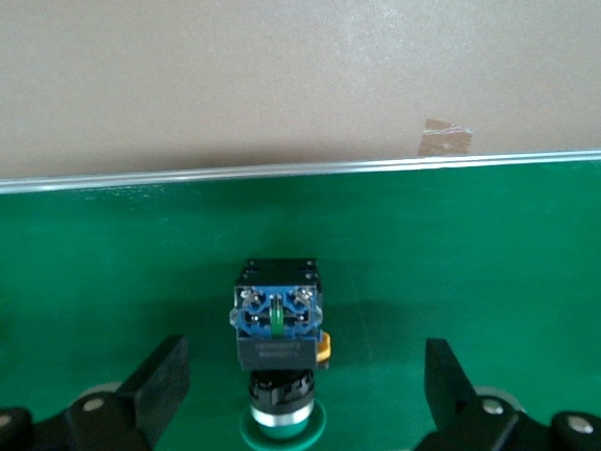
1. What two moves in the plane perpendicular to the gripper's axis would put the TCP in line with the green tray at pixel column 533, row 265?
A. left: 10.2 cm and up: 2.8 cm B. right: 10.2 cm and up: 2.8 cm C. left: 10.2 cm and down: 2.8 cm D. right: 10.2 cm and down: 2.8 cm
B
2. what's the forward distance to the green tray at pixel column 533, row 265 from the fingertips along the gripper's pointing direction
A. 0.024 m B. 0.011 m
A
